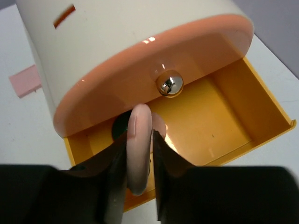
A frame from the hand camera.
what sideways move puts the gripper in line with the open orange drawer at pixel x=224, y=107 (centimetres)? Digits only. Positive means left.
-11.5
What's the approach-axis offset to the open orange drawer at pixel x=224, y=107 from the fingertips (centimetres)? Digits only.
9.6
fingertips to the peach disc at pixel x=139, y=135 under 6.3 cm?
Yes.
